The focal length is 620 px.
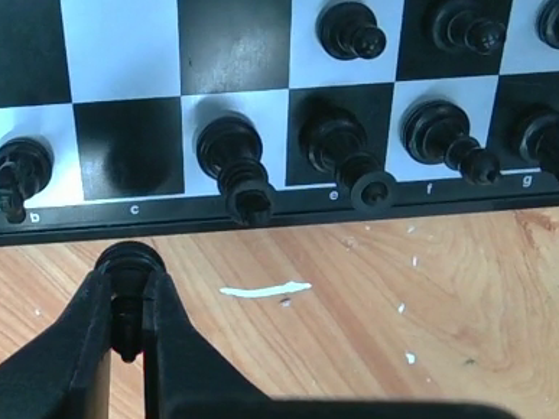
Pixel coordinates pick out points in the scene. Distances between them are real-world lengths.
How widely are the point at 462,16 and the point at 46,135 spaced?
0.394 feet

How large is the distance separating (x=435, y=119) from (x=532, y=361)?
13.9cm

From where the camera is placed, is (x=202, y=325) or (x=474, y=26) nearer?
(x=474, y=26)

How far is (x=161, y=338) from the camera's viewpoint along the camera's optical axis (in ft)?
0.32

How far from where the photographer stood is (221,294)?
23.3 cm

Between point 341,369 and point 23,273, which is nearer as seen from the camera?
point 23,273

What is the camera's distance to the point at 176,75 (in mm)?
175

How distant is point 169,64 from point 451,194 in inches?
4.00

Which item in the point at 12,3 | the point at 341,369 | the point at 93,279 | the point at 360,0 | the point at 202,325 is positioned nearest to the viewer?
the point at 93,279

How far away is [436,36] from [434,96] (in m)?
0.02

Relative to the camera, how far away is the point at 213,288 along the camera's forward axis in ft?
0.76

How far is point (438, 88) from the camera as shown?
7.70 inches

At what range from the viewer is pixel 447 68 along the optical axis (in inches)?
7.61

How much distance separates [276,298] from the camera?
240 mm

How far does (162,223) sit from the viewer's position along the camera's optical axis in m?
0.20

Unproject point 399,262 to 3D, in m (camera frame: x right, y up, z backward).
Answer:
(0.043, -0.020, -0.244)

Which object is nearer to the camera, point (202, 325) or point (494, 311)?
point (202, 325)

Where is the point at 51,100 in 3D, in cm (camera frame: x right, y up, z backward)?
(-6.5, 3.1, -17.0)

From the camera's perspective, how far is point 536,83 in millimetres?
203

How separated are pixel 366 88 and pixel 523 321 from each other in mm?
133

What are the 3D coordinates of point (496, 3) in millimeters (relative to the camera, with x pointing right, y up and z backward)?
(59, 58, -188)

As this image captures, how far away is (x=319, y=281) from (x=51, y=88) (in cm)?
12.3

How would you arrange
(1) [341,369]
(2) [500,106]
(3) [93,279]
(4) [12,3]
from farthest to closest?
(1) [341,369]
(2) [500,106]
(4) [12,3]
(3) [93,279]
